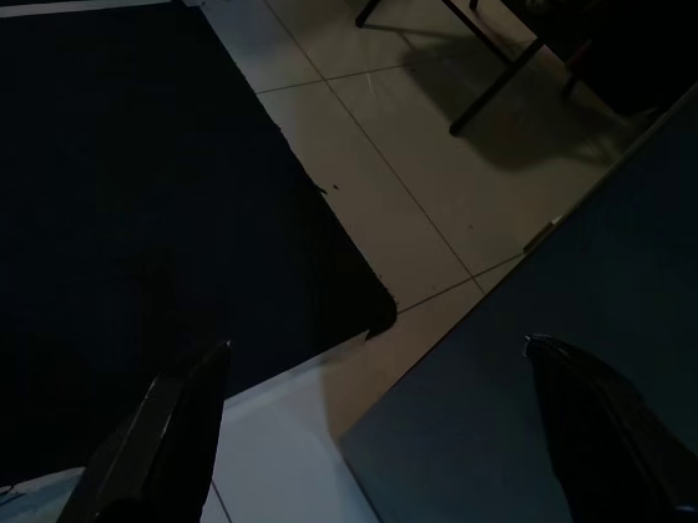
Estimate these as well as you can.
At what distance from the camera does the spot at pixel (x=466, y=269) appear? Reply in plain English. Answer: Its depth is about 96.2 centimetres.
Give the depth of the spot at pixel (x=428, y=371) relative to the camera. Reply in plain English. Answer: That's 47.4 centimetres.
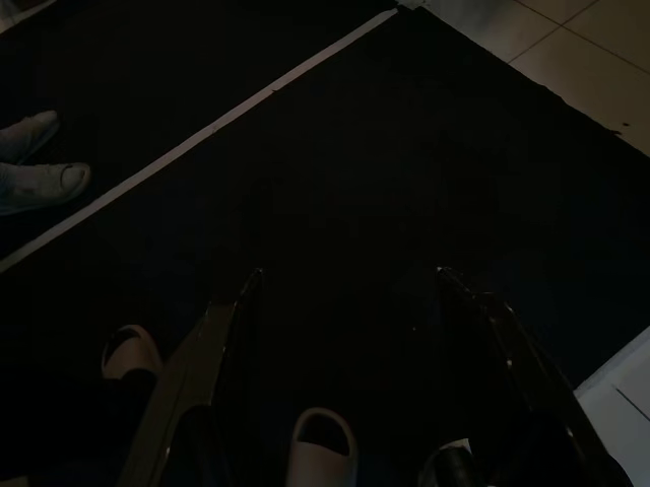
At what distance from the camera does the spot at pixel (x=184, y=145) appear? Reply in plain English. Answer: Its depth is about 98.0 centimetres.
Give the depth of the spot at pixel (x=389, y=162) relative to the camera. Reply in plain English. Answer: That's 87.1 centimetres.
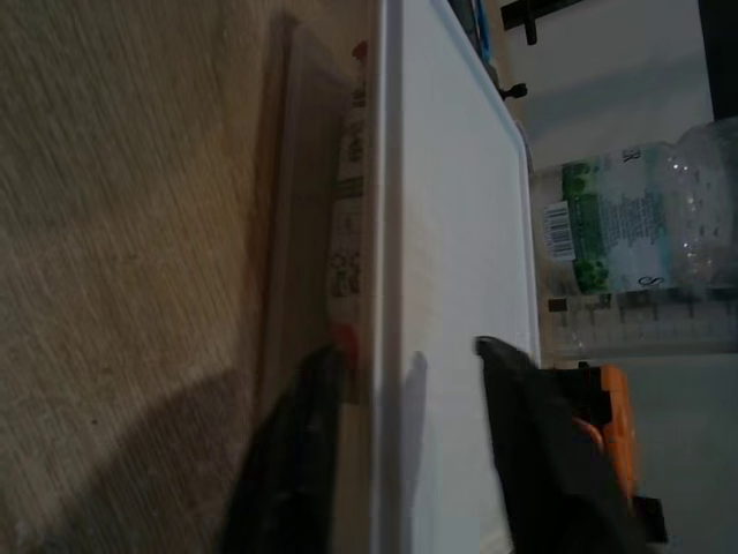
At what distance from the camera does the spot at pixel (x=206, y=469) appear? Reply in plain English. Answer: Its depth is about 11.5 centimetres.
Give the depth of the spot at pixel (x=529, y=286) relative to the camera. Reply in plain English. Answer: That's 24.8 centimetres.
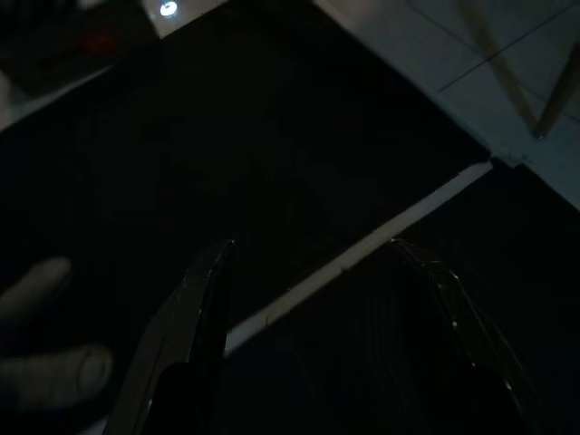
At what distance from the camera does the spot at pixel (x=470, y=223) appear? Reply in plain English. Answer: Its depth is about 73.8 centimetres.
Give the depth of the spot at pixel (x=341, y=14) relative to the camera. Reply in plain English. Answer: That's 107.0 centimetres.
